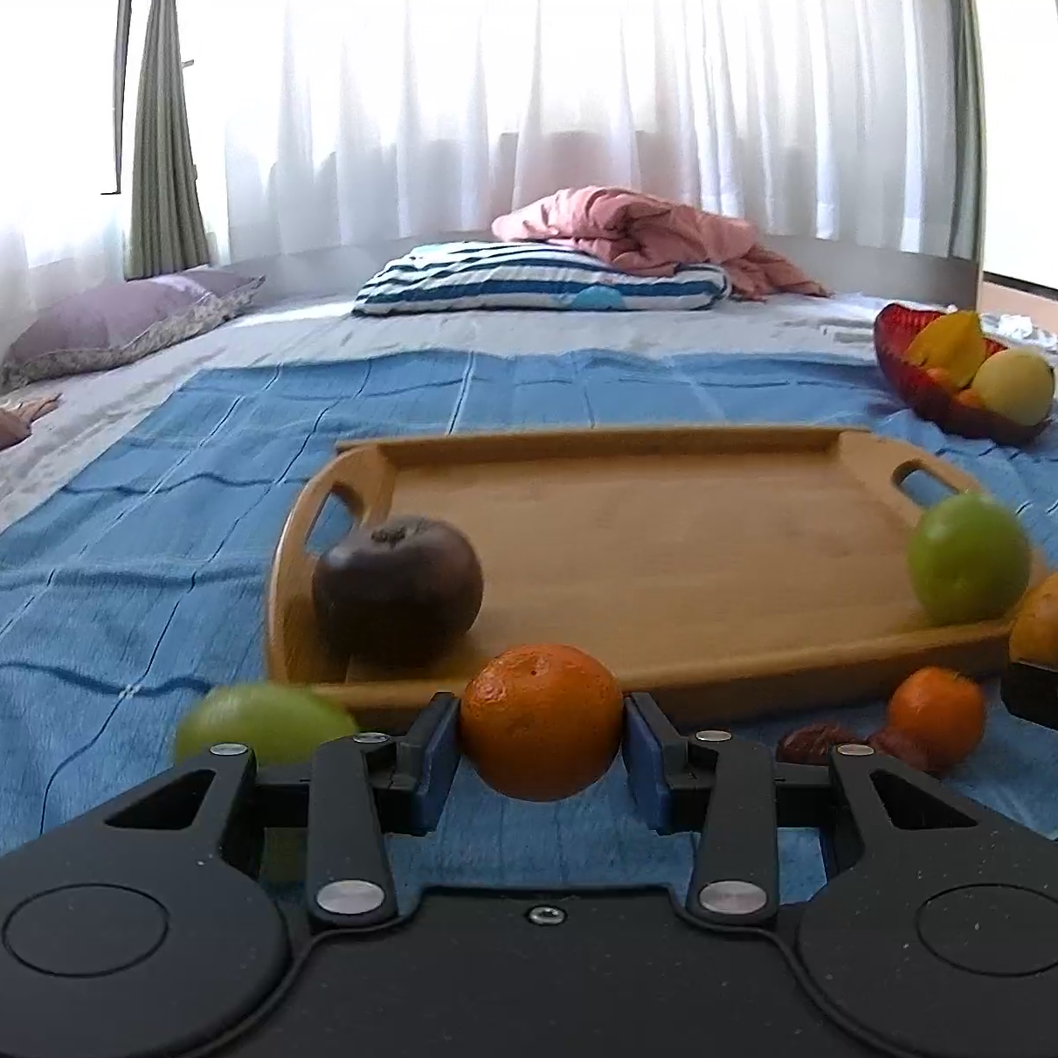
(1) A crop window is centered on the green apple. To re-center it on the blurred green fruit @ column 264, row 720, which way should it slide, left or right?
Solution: left
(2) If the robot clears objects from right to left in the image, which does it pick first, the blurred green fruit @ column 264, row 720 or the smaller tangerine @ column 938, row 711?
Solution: the smaller tangerine
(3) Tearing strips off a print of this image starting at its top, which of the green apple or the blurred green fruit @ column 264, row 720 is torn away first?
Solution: the green apple
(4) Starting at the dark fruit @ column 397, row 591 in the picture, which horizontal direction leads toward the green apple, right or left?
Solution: right
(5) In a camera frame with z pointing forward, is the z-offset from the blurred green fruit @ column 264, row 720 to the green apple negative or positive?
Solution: positive
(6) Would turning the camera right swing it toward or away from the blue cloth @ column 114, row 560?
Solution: away from
